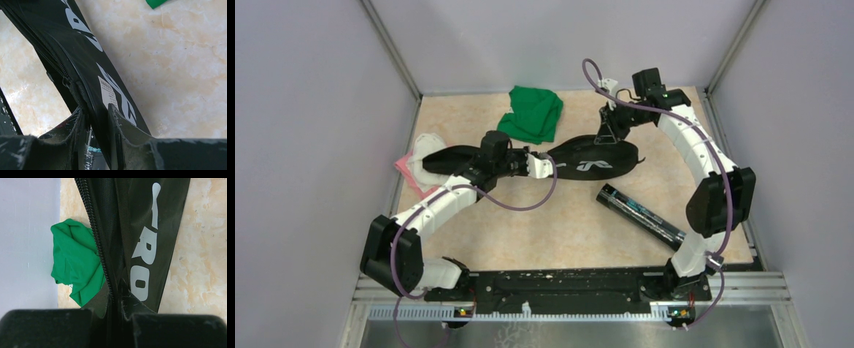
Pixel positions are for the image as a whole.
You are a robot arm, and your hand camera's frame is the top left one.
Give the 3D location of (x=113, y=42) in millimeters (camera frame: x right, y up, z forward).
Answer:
(0, 97, 350)

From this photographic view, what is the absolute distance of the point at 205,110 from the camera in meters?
0.309

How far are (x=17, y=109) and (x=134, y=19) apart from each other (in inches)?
15.41

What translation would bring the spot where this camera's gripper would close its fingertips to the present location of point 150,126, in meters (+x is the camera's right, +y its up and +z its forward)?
(0.092, -0.068, 0.184)

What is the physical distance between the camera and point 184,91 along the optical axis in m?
0.317

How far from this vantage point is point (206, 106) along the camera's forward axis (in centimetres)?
30.8

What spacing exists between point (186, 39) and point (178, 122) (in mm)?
169

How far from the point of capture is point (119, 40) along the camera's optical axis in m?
0.347

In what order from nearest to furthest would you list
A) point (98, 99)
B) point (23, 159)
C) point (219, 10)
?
point (23, 159), point (98, 99), point (219, 10)

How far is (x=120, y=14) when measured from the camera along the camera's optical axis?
34.6 centimetres

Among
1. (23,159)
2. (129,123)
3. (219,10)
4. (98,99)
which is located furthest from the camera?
(219,10)

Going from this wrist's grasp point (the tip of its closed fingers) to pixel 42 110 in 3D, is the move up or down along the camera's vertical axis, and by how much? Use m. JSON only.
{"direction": "down", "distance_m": 0.047}

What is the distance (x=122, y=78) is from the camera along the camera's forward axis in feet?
1.130

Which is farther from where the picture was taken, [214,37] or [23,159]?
[214,37]

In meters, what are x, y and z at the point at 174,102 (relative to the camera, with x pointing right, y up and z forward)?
(0.124, -0.036, 0.321)

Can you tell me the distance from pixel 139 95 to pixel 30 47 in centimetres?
31.7

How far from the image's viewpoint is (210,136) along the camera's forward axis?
0.307 meters

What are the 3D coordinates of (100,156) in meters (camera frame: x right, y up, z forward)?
(-0.026, -0.140, 0.295)

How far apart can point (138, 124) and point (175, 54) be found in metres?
0.164

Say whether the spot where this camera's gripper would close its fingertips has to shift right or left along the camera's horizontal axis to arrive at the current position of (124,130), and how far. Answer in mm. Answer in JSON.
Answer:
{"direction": "right", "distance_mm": 21}

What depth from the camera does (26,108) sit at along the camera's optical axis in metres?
0.407

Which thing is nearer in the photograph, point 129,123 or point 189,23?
point 129,123

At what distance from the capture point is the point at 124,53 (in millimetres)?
344

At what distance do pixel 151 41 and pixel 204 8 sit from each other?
4.48 inches

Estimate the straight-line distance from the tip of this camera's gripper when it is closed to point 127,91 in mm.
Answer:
187

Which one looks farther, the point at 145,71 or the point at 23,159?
the point at 145,71
